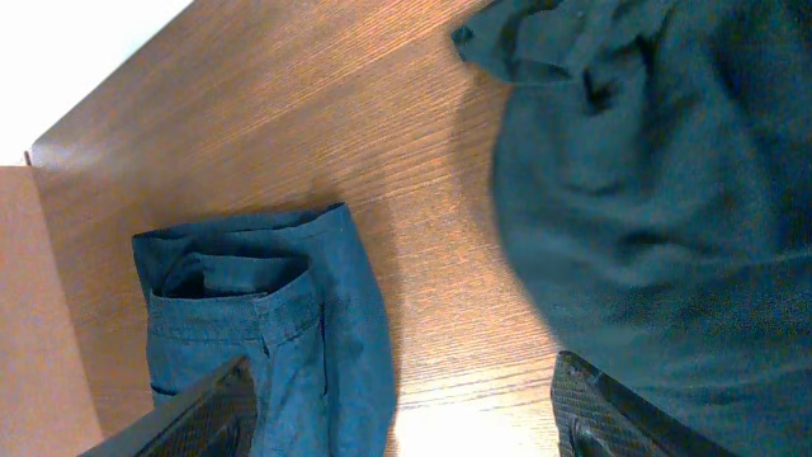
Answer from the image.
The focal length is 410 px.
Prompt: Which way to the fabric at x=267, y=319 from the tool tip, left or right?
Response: left

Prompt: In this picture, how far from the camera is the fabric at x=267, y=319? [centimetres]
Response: 30.0

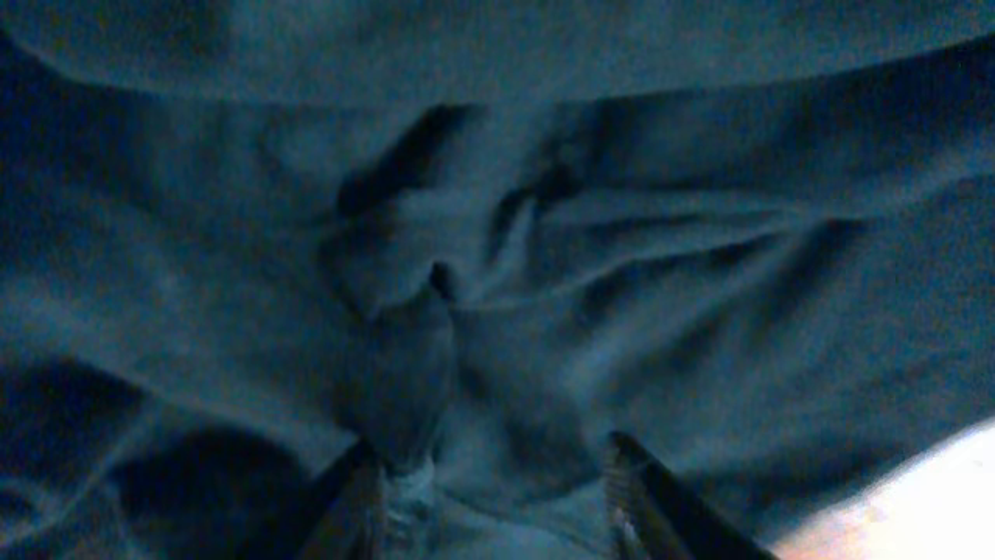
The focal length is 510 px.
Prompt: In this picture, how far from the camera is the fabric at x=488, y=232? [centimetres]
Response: 8.7

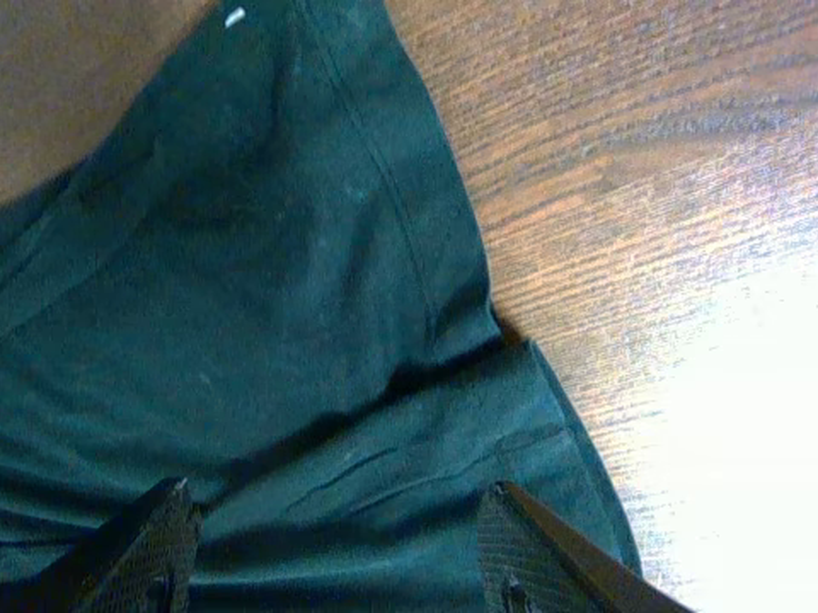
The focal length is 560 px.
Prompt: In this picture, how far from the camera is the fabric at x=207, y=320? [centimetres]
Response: 21.9

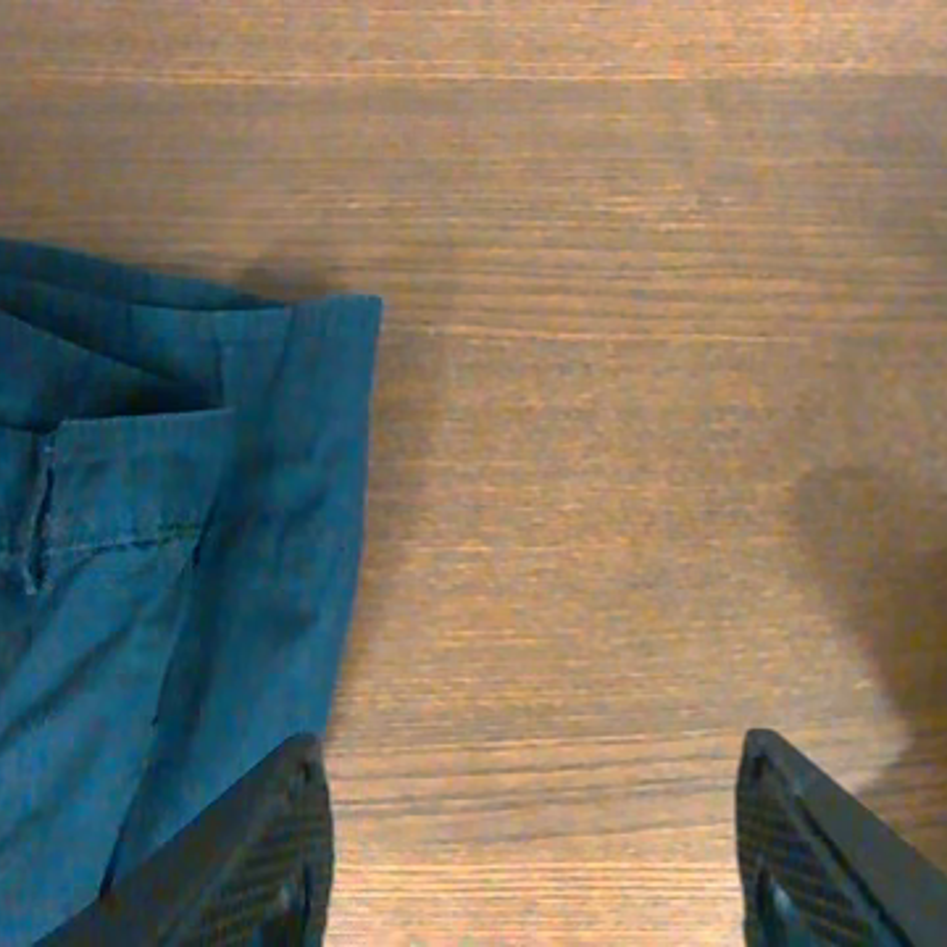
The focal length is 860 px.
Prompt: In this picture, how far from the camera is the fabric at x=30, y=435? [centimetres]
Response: 26.3

